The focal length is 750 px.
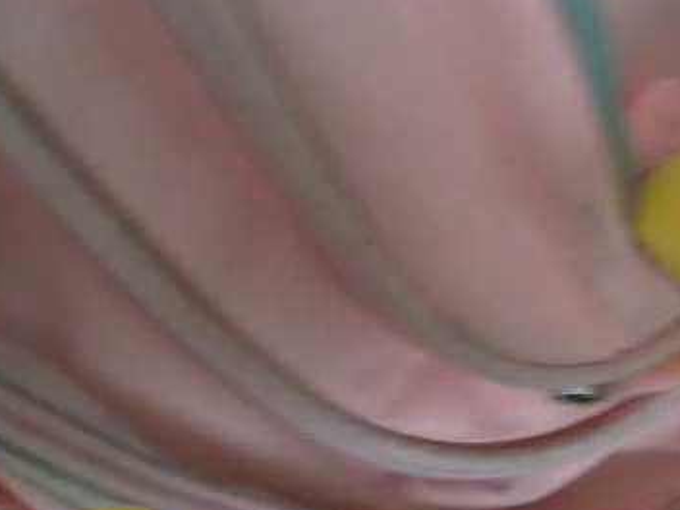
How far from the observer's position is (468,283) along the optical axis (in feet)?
0.433

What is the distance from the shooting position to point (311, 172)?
124mm

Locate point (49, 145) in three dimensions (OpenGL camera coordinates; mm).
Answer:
(-42, 16, -117)

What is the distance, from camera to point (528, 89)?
0.410ft

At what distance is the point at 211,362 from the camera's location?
130 mm

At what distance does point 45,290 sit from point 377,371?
0.189 feet

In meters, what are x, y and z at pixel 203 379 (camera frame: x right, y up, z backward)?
(-0.023, -0.022, -0.132)

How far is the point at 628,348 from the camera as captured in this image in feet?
0.471

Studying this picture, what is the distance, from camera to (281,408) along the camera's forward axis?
134mm

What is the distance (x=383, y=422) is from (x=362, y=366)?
13 mm

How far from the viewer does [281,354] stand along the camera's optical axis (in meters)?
0.134

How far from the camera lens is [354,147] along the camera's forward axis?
0.122 meters

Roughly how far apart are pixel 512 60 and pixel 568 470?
3.96 inches

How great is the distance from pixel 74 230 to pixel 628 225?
94 millimetres

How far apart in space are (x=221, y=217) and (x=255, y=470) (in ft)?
0.159

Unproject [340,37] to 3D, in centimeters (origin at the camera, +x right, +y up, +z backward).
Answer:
(0.0, 3.2, -11.6)

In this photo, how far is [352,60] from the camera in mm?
117

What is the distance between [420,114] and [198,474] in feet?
0.243

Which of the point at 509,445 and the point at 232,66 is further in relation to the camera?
the point at 509,445
